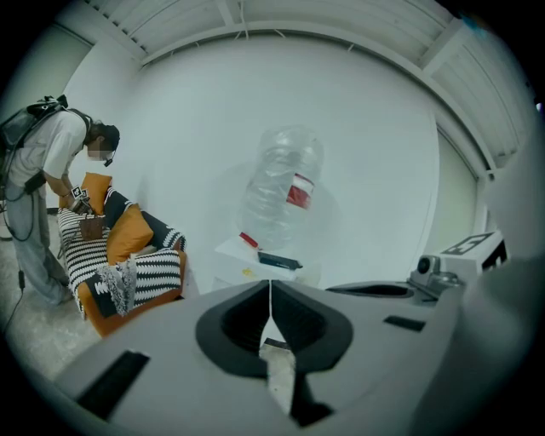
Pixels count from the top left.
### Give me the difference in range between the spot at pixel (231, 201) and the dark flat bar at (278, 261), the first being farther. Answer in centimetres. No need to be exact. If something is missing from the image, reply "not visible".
about 30 cm

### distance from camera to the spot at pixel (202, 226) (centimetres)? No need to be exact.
about 77 cm

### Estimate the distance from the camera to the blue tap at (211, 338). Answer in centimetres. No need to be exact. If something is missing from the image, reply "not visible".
not visible

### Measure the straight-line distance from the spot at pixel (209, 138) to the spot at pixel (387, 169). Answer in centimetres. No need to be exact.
about 118 cm

